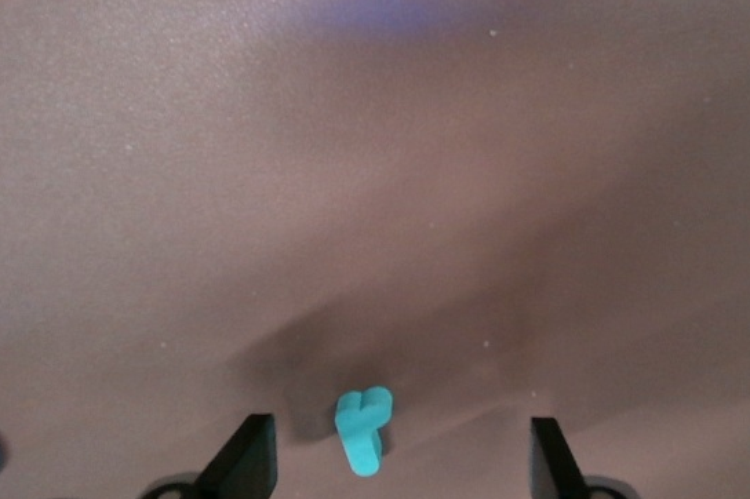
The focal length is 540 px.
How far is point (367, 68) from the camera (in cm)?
12.7
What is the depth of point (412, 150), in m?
0.134
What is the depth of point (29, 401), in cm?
15.6
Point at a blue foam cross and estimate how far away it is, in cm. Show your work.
Location: (363, 412)
Opposite edges: (351, 466), (368, 388)
Size in the image = sqrt((368 - 351)^2 + (466 - 388)^2) = 80 px
Physical size: about 2.4 cm
Depth = focal length * physical size / size in the image = 540 * 2.4 / 80 = 16.2 cm
